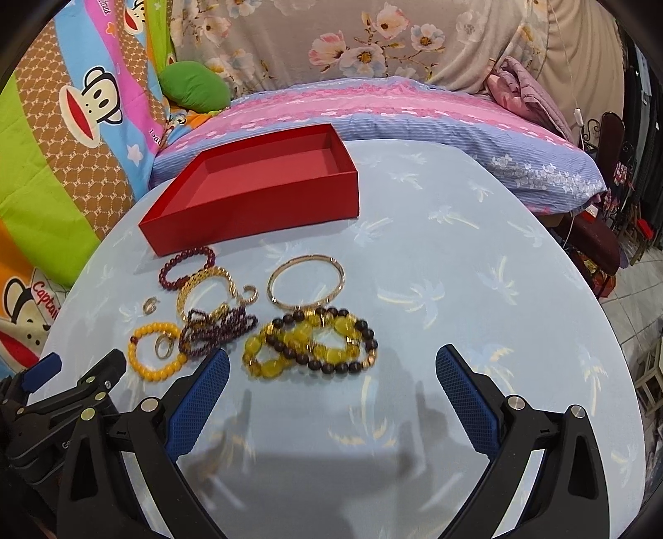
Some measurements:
For this image, determine the depth of the point at 509,271. No need to be exact. Roughly 19 cm from the viewpoint.
depth check: the point at 253,338 vs the point at 370,486, which is farther the point at 253,338
Judging by depth only, is the point at 254,463 nearer to the viewer than the point at 319,280? Yes
How far off is the point at 333,260 from whoever took this picture? No need to be exact. Its depth is about 21 cm.
